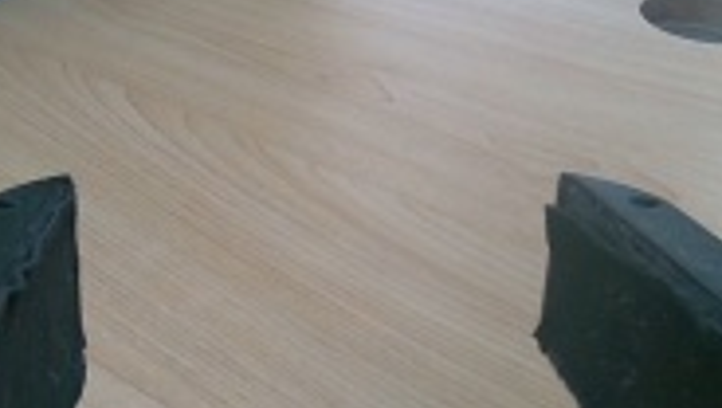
Operator: How far back from the lens is the spot at pixel (504, 143) (millimetres)? Return JSON.
Robot: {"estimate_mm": 297}
Operator: Depth reading at the spot at pixel (292, 41) (millimetres)? Return JSON.
Robot: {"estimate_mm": 350}
Operator: dist the spot at pixel (296, 386) to the spot at pixel (629, 170) (millimetres)? Return JSON.
Robot: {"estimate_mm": 139}
